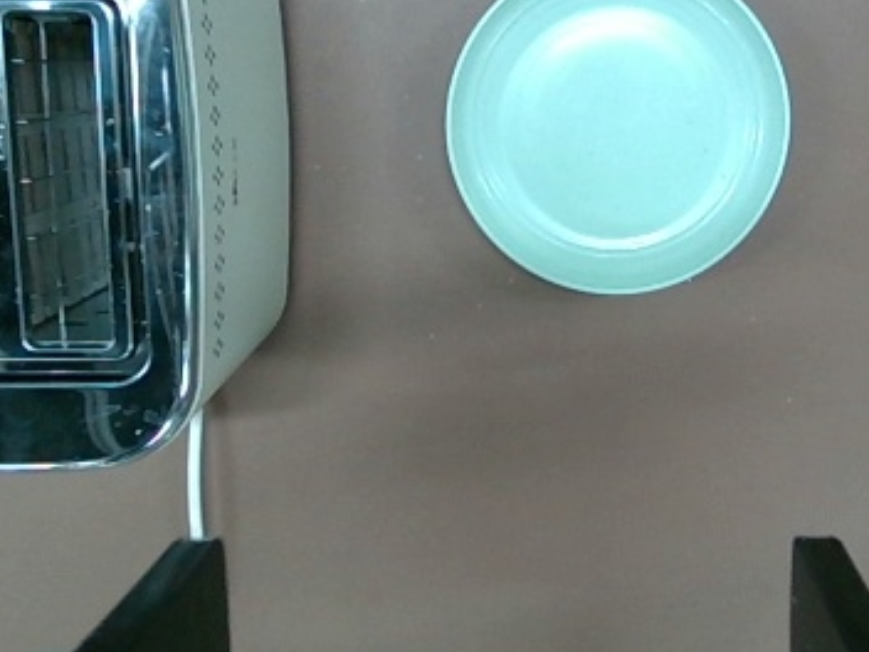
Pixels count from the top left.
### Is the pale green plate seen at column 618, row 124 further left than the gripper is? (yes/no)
No.

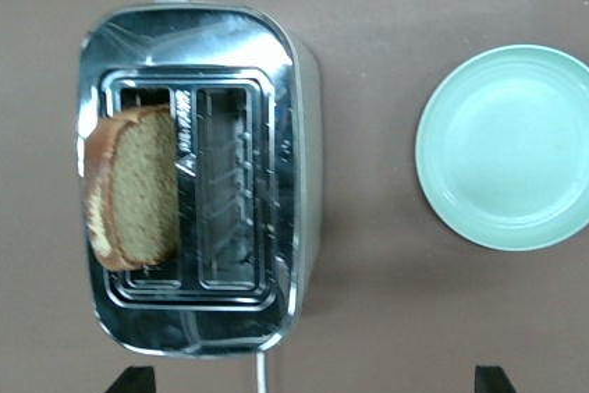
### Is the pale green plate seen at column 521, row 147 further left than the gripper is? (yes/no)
No.

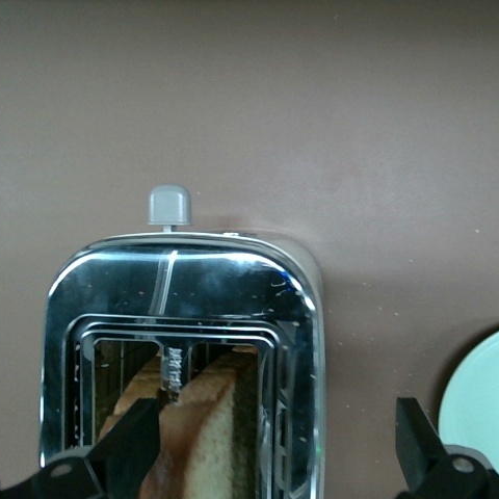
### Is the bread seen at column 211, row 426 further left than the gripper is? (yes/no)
Yes.

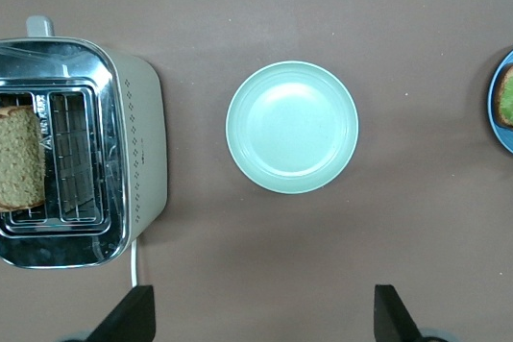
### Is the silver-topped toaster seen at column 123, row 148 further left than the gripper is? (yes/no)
Yes.

